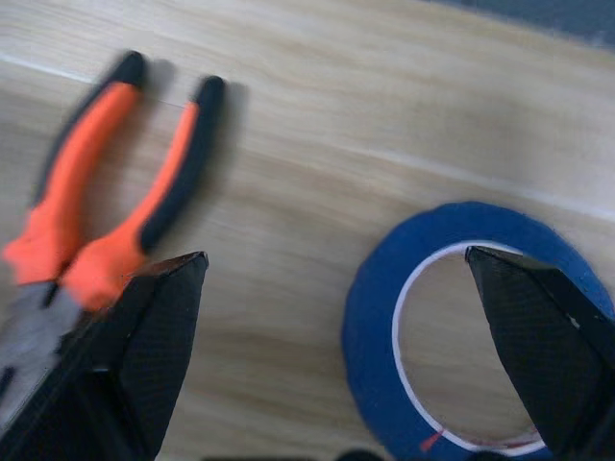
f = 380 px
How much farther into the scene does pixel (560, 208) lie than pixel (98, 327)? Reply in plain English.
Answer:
Just about 4.0 inches.
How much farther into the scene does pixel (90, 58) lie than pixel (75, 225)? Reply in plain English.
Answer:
Just about 0.9 inches.
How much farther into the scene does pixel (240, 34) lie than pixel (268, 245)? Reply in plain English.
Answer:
Just about 0.9 inches.
